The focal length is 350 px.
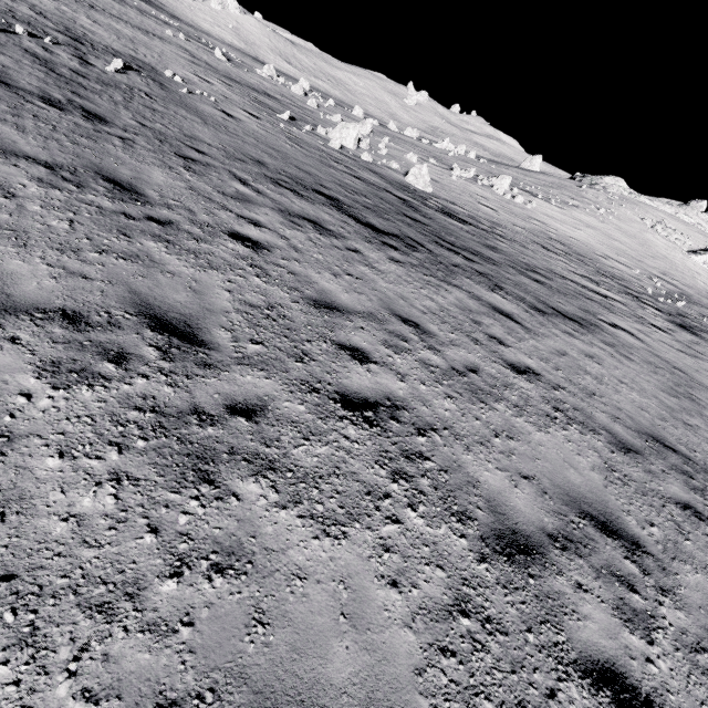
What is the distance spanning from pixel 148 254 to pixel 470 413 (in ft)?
16.7

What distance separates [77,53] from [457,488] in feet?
61.0

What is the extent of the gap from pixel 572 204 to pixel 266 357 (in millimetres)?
48481

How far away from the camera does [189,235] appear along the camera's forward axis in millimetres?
5859

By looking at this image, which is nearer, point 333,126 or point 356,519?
point 356,519

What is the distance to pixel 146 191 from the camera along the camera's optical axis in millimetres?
6457

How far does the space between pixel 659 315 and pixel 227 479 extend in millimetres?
24158

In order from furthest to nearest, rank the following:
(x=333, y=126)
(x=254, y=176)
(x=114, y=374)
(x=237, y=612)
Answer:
(x=333, y=126)
(x=254, y=176)
(x=114, y=374)
(x=237, y=612)

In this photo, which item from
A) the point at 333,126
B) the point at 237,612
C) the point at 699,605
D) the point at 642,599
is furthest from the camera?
the point at 333,126

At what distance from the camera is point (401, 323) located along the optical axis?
6.47 m

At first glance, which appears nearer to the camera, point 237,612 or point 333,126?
point 237,612

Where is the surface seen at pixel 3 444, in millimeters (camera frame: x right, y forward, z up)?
(-2461, 2488, -634)

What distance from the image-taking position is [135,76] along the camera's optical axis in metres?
13.5

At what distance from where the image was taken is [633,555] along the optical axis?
4.20m

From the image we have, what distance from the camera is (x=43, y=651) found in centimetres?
184

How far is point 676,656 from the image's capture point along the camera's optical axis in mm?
3354

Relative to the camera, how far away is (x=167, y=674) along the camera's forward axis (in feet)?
6.41

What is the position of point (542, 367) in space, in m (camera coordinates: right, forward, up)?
(4.04, 7.58, -0.30)

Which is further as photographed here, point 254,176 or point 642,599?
point 254,176

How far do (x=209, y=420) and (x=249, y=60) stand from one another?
5702 cm

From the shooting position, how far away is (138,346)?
11.9 feet

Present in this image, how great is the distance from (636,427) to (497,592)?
606 cm

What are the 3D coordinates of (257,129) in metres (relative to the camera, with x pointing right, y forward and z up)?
(-4.14, 15.16, 9.59)
